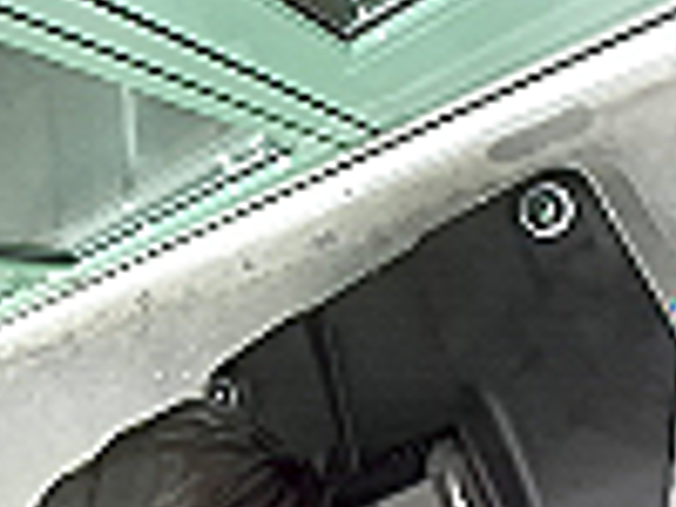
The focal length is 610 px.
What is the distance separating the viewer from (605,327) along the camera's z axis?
1.967 ft

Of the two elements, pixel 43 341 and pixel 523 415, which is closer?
pixel 523 415

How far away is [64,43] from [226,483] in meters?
0.482

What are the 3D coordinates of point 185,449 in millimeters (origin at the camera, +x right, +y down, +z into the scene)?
(-134, 174, 537)

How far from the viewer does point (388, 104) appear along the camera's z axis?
3.129ft

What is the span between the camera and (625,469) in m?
0.581

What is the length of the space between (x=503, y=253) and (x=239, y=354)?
433mm

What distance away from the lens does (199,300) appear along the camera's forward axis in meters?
1.322

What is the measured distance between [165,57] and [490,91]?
48.7 centimetres

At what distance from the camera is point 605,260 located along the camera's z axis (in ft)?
1.954

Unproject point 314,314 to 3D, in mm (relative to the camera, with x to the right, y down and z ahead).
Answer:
(-32, 85, 844)

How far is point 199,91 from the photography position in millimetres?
813

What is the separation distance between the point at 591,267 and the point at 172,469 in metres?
0.439

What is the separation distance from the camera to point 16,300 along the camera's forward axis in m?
1.642

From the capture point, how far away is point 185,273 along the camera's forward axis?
135.2 centimetres

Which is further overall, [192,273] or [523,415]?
[192,273]

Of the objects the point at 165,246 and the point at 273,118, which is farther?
the point at 165,246
